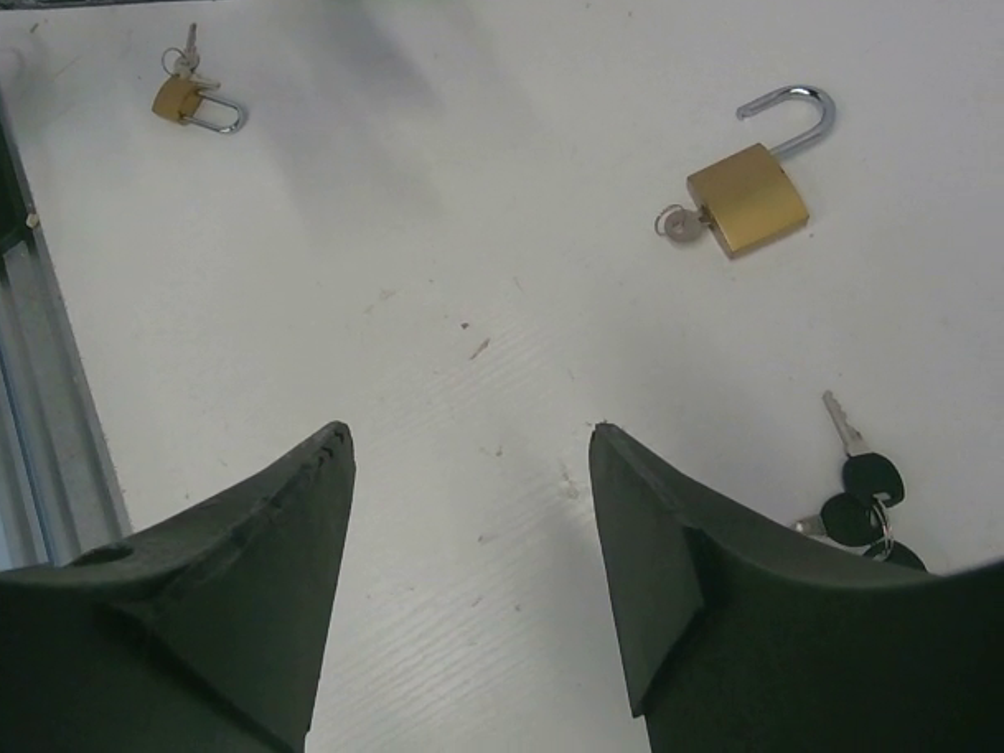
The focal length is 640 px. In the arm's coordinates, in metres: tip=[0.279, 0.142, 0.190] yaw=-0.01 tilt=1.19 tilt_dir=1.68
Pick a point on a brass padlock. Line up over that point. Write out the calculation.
Brass padlock: pixel (749, 201)
Spot straight below the gripper: (576, 498)
Error right in the picture ≈ 0.091 m
Error up in the picture ≈ 0.136 m
Picture right, in the arm's axes = (cos(yaw), sin(yaw)) = (cos(-0.01), sin(-0.01)) = (1.000, -0.010)
Picture up, in the arm's axes = (-sin(yaw), cos(yaw)) = (0.010, 1.000)
Move = error right × picture right + error up × picture up = 0.091 × (1.000, -0.010) + 0.136 × (0.010, 1.000) = (0.092, 0.135) m
New position = tip + move = (0.279, 0.142) + (0.092, 0.135) = (0.371, 0.277) m
Length of the move = √(0.092² + 0.135²) = 0.163 m
Already lined up (within 0.02 m)? 0.163 ≥ 0.02, so no
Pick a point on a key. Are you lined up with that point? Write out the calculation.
Key: pixel (869, 473)
Spot straight below the gripper: (576, 498)
Error right in the picture ≈ 0.126 m
Error up in the picture ≈ 0.007 m
Picture right, in the arm's axes = (cos(yaw), sin(yaw)) = (cos(-0.01), sin(-0.01)) = (1.000, -0.010)
Picture up, in the arm's axes = (-sin(yaw), cos(yaw)) = (0.010, 1.000)
Move = error right × picture right + error up × picture up = 0.126 × (1.000, -0.010) + 0.007 × (0.010, 1.000) = (0.126, 0.006) m
New position = tip + move = (0.279, 0.142) + (0.126, 0.006) = (0.405, 0.148) m
Length of the move = √(0.126² + 0.006²) = 0.126 m
Lined up (within 0.02 m)? 0.126 ≥ 0.02, so no
